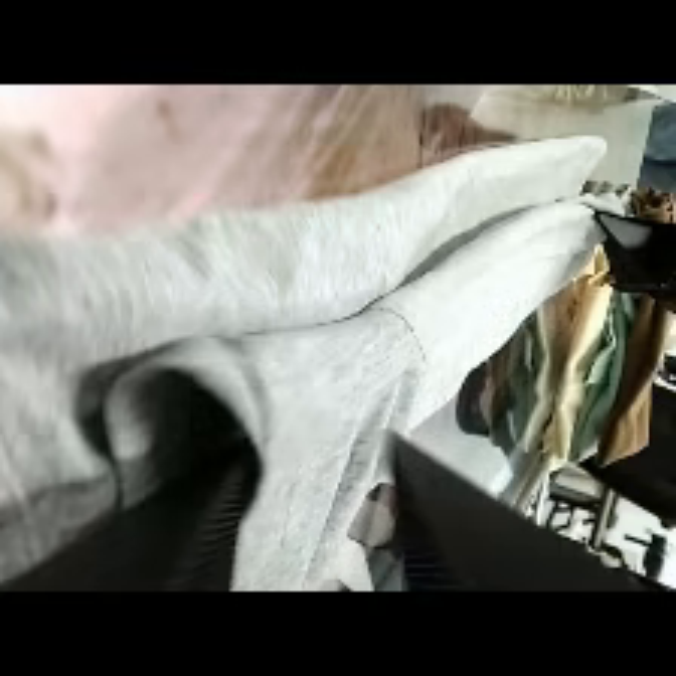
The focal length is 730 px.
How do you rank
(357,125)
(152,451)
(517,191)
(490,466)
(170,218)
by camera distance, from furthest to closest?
(490,466)
(517,191)
(357,125)
(170,218)
(152,451)

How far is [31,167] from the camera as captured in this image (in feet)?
0.505

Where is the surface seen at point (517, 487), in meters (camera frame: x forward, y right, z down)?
(0.820, 0.229, 0.157)

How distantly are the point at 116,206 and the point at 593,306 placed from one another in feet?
2.289

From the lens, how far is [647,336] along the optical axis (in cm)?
81.1

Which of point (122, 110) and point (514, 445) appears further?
point (514, 445)

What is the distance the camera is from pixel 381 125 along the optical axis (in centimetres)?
29.2

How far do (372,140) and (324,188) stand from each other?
3.9 centimetres

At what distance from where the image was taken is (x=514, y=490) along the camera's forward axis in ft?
2.663

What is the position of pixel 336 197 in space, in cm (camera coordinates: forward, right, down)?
(27.4, 0.8, -5.7)

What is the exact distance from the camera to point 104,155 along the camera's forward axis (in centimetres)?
17.1

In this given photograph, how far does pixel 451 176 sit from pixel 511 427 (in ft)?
1.491

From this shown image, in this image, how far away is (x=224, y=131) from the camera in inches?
8.18

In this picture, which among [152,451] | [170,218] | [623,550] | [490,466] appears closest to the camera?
[152,451]

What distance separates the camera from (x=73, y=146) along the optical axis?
0.533ft

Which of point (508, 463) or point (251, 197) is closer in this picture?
point (251, 197)

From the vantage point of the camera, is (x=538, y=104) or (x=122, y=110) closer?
(x=122, y=110)

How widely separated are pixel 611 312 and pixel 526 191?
408 mm

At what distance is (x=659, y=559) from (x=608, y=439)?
8.847 feet

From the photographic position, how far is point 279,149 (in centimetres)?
23.4

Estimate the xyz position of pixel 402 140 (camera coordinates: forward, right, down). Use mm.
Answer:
(313, 38, -90)

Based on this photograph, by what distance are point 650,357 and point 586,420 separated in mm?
117

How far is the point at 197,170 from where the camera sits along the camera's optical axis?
20.2 cm
